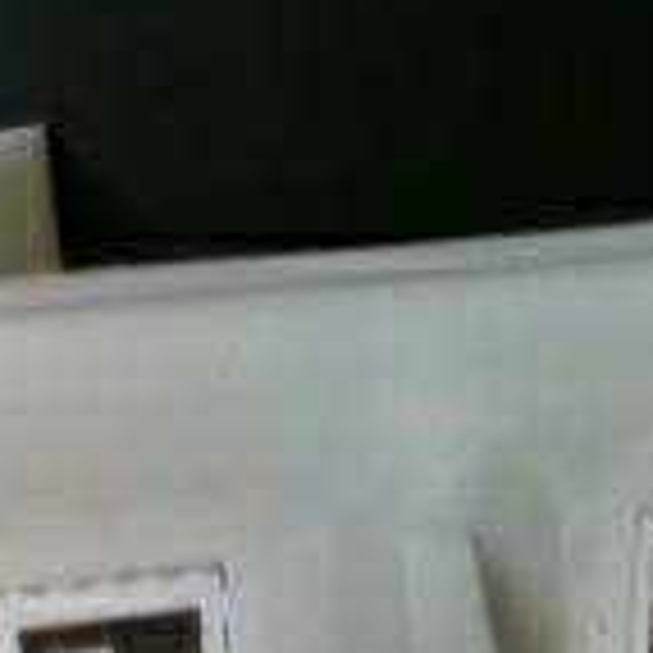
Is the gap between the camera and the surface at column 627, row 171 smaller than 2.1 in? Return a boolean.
False
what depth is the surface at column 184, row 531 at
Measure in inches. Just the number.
4
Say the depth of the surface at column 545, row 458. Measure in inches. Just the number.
4
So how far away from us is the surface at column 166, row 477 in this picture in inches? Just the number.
4
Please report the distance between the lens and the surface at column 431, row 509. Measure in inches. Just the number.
4
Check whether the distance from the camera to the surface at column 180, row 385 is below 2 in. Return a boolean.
False
